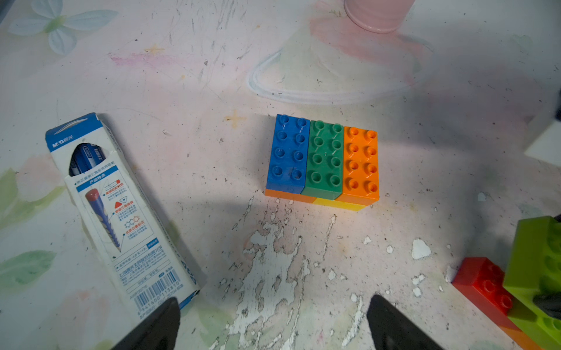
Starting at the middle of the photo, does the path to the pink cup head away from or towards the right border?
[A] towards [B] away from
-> [A]
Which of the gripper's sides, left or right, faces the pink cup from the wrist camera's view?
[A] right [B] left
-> [A]
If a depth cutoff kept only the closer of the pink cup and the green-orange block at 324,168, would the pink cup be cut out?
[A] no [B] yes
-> [B]
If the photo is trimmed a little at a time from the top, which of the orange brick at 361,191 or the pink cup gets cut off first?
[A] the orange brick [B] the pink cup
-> [B]
